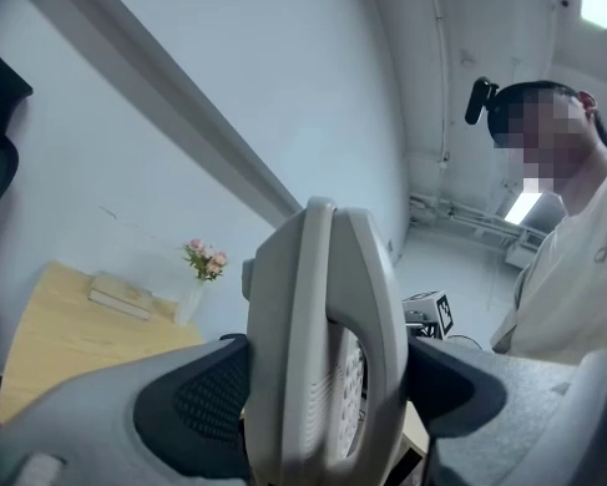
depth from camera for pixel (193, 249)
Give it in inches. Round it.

26 in.

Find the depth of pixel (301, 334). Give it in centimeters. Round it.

8 cm.

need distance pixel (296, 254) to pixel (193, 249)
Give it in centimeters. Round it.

69 cm.

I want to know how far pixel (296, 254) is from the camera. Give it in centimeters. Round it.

10 cm.

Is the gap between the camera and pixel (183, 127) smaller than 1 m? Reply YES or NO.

YES.

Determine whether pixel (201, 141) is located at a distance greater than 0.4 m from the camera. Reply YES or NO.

YES.

